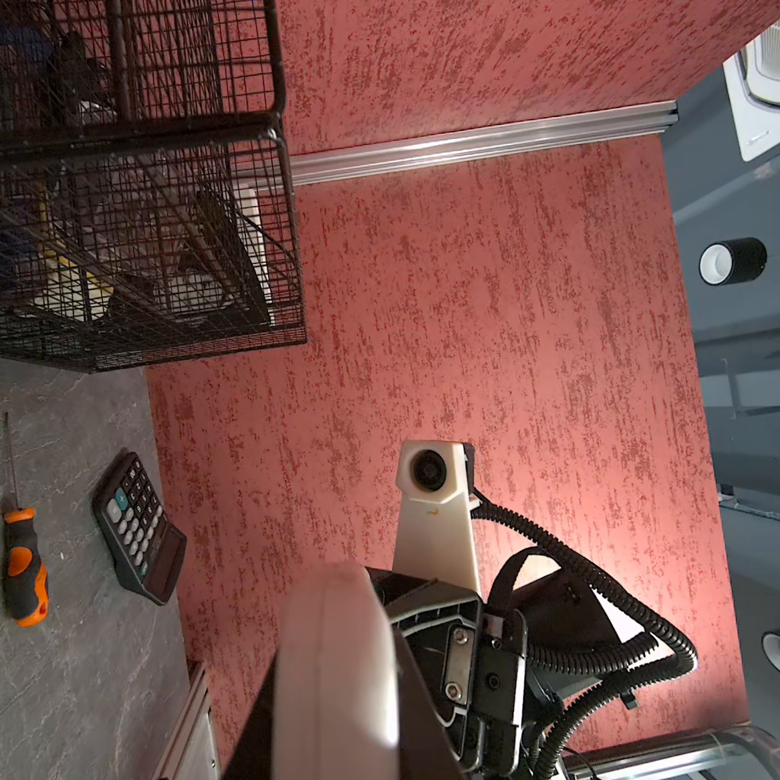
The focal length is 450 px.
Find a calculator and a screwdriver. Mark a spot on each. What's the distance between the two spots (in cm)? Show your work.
Calculator: at (146, 541), depth ≈ 53.7 cm
Screwdriver: at (26, 591), depth ≈ 32.9 cm
Difference across the image ≈ 2.7 cm
Depth difference = 53.7 − 32.9 = 20.8 cm
Total distance = √(difference across the image² + depth difference²) = √(2.7² + 20.8²) = 21.0 cm
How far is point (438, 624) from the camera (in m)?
0.210
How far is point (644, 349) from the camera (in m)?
0.796
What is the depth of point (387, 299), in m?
0.773
